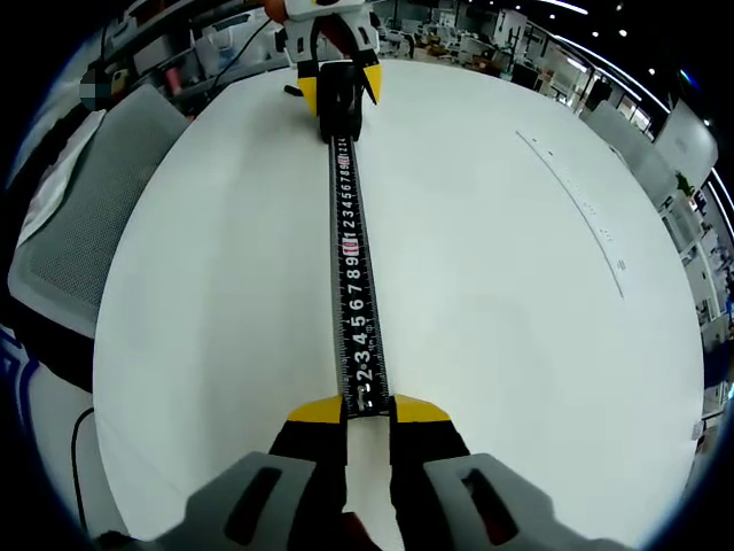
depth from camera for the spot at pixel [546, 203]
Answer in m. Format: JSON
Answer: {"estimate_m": 0.209}
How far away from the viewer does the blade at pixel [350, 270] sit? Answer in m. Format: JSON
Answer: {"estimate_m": 0.149}
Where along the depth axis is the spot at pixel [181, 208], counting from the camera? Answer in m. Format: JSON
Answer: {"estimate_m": 0.190}
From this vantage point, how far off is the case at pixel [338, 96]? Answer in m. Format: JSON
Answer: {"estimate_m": 0.181}
